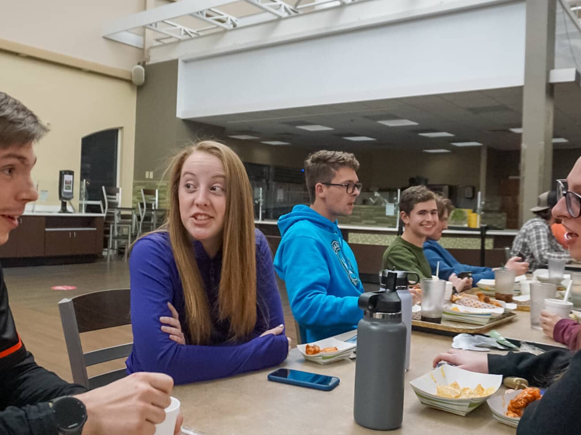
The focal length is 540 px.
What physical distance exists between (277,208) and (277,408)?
10.0m

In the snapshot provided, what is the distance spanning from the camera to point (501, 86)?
299 inches

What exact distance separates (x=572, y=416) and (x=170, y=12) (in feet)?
32.4

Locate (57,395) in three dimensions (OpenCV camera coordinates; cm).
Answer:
(-52, 40, 119)

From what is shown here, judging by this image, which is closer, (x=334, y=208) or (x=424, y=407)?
(x=424, y=407)

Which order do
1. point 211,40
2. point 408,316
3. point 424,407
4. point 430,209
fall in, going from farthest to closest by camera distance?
point 211,40, point 430,209, point 408,316, point 424,407

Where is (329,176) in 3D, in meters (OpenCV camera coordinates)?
(0.18, -0.19, 2.49)

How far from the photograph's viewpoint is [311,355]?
4.68 ft

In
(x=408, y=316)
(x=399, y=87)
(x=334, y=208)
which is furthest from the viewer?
(x=399, y=87)

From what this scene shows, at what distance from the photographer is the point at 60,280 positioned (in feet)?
23.7

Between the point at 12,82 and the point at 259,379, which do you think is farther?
the point at 12,82

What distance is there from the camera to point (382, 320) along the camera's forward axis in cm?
97

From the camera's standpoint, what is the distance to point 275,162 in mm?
15338

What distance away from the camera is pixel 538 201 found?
701 centimetres

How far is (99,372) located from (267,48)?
786 centimetres

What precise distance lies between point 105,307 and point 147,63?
1098cm

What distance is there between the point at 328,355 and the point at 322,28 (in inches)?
339

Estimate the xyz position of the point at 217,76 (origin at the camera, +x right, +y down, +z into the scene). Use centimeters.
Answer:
(-146, -280, 1071)

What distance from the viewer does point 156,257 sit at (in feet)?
4.97

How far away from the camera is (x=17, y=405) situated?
47.5 inches

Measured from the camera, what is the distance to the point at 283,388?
121 cm

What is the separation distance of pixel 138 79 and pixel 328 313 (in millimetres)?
10784
